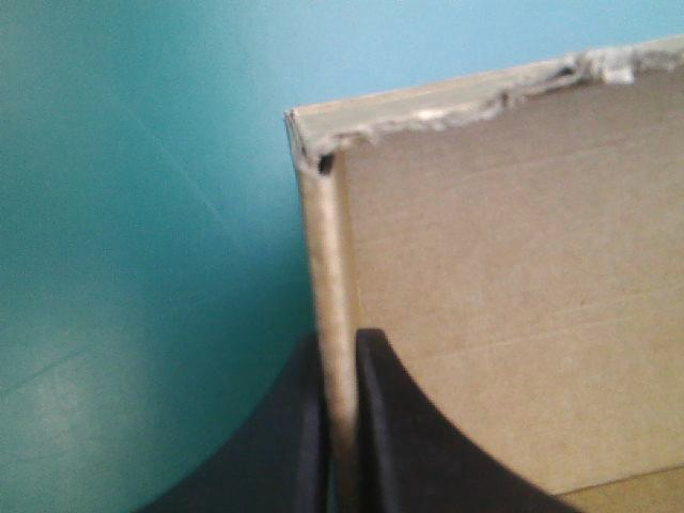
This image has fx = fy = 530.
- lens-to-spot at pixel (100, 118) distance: 25.9 cm.
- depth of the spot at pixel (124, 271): 25.6 cm.
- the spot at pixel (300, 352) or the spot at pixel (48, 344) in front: The spot at pixel (300, 352).
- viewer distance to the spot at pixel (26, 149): 25.7 cm.
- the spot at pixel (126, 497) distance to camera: 25.1 cm.
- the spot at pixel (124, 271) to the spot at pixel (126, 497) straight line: 10.6 cm.
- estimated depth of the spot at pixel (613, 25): 27.2 cm.
